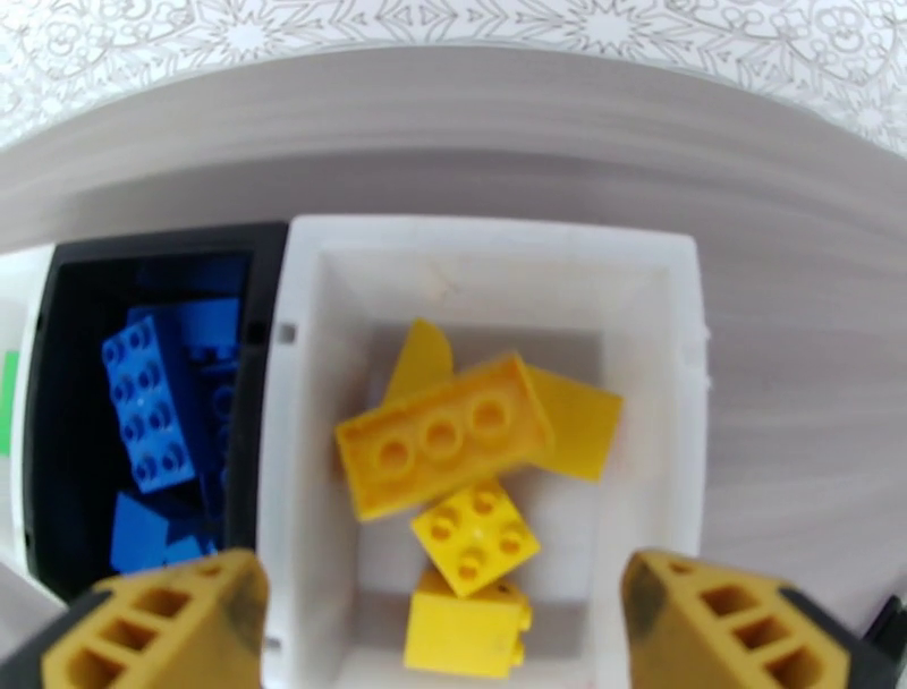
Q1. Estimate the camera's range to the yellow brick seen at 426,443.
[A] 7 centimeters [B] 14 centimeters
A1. [B]

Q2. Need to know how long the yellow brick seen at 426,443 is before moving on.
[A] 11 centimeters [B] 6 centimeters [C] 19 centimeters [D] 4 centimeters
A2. [B]

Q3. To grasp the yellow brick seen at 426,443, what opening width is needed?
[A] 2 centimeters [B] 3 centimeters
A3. [B]

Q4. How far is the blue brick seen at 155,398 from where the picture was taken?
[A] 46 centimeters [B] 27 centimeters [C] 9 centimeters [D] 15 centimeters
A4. [D]

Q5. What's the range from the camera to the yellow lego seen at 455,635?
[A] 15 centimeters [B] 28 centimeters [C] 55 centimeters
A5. [A]

